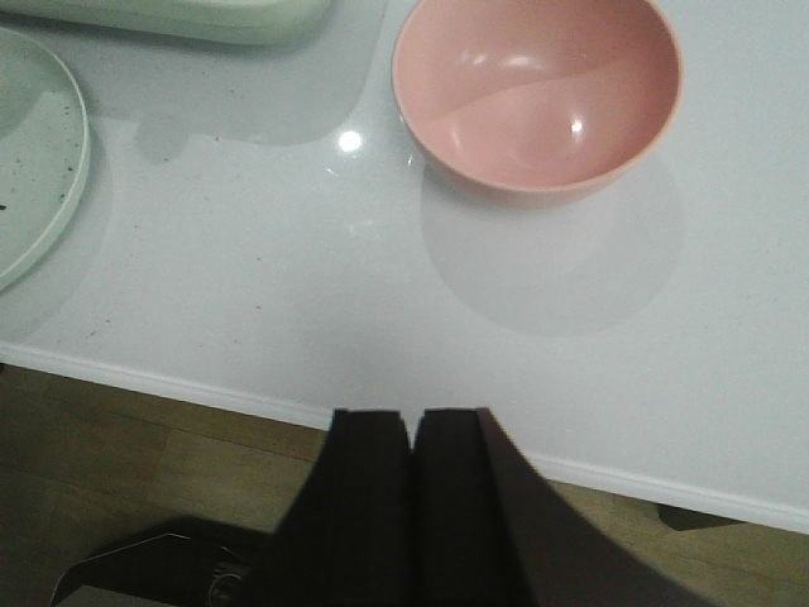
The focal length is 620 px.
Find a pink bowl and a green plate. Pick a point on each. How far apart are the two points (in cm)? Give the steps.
Pink bowl: at (532, 98), depth ≈ 34.4 cm
Green plate: at (43, 113), depth ≈ 36.5 cm
Offset across the image ≈ 28.0 cm
Depth offset = 36.5 − 34.4 = 2.1 cm
Total distance = √(offset across the image² + depth offset²) = √(28.0² + 2.1²) = 28.1 cm
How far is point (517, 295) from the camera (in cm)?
31.7
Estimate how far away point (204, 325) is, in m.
0.320
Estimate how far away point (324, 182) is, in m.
0.346
